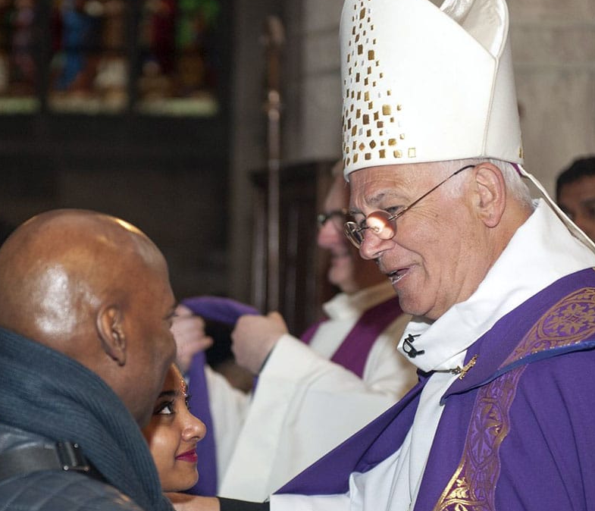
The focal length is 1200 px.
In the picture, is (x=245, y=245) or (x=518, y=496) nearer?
(x=518, y=496)

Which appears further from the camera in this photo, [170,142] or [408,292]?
[170,142]

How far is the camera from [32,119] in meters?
11.4

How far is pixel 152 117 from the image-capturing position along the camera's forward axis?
11437 millimetres

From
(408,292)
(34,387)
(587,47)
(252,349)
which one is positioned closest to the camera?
(34,387)

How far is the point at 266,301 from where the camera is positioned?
702 cm

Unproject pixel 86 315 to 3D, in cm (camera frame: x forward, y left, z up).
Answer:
(153, 27, -8)

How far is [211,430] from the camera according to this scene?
4.22 meters

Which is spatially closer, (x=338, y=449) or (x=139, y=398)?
(x=139, y=398)

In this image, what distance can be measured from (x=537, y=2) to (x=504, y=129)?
2719 millimetres

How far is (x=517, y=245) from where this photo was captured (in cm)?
254

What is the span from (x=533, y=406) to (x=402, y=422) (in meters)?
0.52

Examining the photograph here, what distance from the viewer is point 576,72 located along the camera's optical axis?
528 centimetres

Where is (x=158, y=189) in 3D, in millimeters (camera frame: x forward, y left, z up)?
(11314, 1303, 622)

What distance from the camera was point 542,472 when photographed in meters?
2.20

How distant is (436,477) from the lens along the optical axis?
2318mm

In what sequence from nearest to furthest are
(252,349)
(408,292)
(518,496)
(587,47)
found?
(518,496) < (408,292) < (252,349) < (587,47)

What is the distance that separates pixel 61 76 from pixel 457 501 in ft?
32.5

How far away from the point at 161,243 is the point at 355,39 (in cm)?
844

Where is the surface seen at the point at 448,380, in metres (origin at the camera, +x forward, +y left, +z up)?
(2.66, -0.33, -0.28)

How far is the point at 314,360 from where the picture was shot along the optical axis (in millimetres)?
3939

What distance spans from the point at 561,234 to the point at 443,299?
291 millimetres

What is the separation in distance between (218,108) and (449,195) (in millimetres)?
8971
